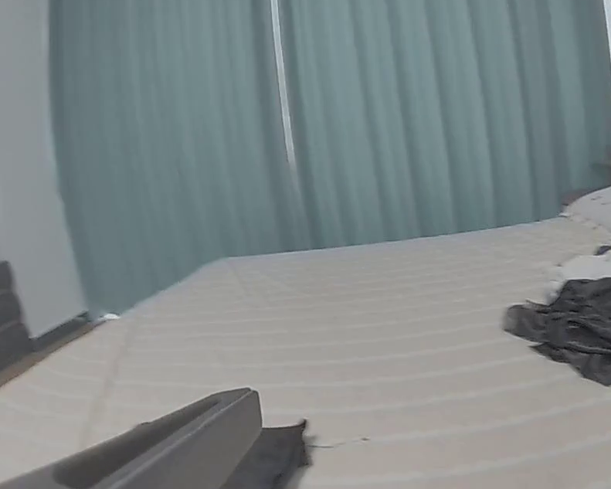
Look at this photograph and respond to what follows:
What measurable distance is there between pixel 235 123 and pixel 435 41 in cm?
106.1

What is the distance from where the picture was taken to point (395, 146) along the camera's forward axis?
185.7 cm

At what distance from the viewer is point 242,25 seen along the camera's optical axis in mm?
1840

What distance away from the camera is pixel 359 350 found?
2.317 feet

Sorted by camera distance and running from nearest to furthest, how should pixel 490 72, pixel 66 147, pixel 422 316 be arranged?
1. pixel 422 316
2. pixel 490 72
3. pixel 66 147

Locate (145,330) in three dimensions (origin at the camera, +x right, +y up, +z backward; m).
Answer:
(-0.369, -0.195, -0.930)

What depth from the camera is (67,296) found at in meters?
2.391

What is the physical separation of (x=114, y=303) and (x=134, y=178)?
2.561 feet

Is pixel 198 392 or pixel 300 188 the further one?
pixel 300 188

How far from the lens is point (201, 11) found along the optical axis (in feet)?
6.068

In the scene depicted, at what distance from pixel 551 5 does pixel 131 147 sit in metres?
2.265

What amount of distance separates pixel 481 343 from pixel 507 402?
16.0 cm

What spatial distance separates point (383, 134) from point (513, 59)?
73.9cm

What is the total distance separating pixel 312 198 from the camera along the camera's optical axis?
6.646ft

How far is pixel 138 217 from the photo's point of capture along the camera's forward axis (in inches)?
87.21

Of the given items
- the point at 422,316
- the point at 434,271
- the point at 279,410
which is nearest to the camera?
the point at 279,410

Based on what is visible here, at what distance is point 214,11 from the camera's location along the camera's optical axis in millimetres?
1839

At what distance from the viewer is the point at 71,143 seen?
2.130 m

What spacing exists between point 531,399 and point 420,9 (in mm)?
1794

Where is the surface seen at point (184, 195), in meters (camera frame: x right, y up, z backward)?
(-0.635, 0.241, -2.137)

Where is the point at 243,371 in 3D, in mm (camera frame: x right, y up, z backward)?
(-112, -219, -708)

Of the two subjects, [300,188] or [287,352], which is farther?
[300,188]

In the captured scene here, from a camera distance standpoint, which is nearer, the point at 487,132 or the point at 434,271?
the point at 434,271
